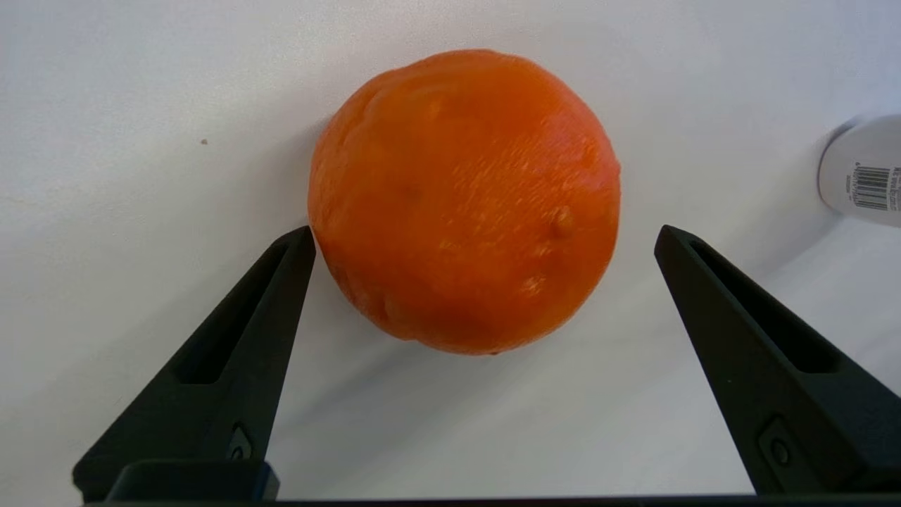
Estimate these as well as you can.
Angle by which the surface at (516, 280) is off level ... 4 deg
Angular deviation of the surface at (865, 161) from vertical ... 4 deg
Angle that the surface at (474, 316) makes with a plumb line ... 64 deg
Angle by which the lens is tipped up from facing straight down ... 24 deg
